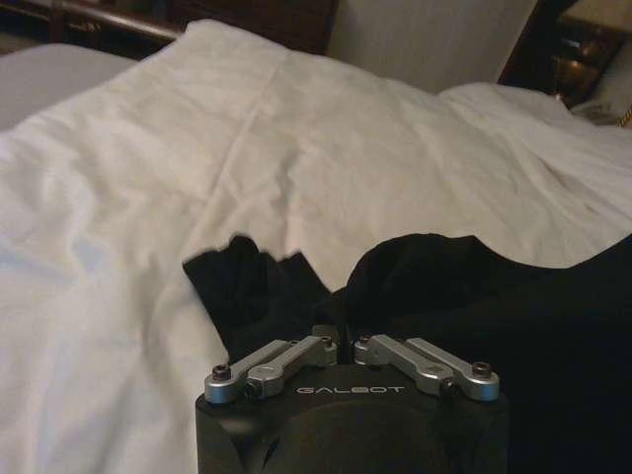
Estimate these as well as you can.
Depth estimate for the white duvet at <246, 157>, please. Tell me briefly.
It's 56.1 centimeters away.
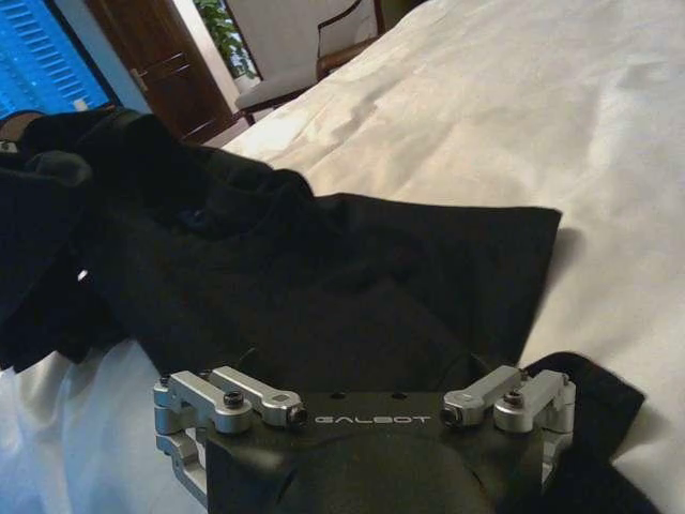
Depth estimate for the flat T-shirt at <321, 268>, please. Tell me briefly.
It's 28.4 centimeters away.
